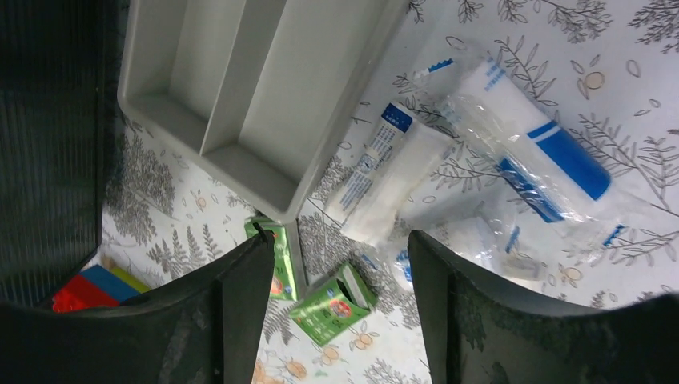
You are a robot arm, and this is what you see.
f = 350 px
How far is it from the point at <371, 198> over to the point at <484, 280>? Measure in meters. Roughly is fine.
Best guess: 0.11 m.
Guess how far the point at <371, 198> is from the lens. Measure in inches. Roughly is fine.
Maybe 8 in.
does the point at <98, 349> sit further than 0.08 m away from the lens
no
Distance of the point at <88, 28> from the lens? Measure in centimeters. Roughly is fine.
Around 20 cm.
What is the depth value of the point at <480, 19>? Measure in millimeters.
I'd estimate 164 mm.
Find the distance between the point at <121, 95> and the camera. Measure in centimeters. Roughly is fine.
22 cm or so.
